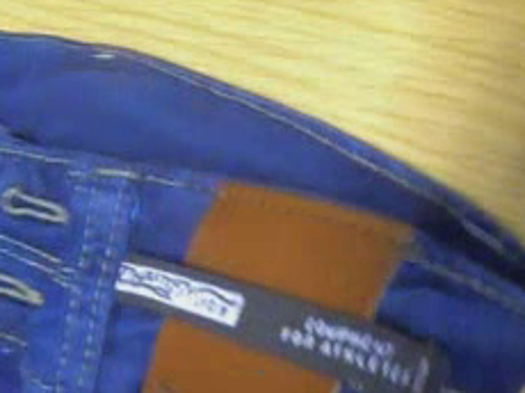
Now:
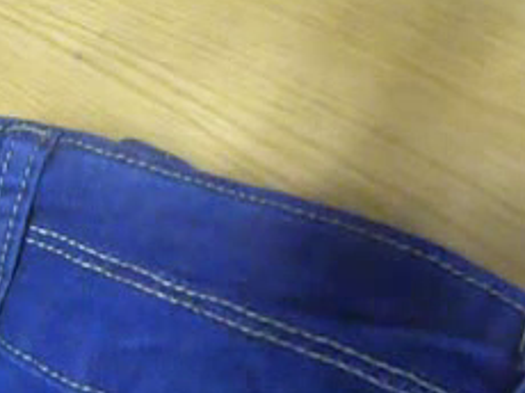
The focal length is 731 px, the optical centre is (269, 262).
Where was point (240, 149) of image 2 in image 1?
out of view
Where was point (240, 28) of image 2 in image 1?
out of view
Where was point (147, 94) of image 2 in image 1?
out of view
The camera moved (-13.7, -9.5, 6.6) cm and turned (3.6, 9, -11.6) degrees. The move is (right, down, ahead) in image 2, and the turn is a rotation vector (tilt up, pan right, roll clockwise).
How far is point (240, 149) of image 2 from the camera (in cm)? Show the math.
Match in image 1: out of view, so can't triangulate
Depth by eye: about 17.8 cm
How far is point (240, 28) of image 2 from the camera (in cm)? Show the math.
Match in image 1: out of view, so can't triangulate
Depth by eye: about 19.1 cm
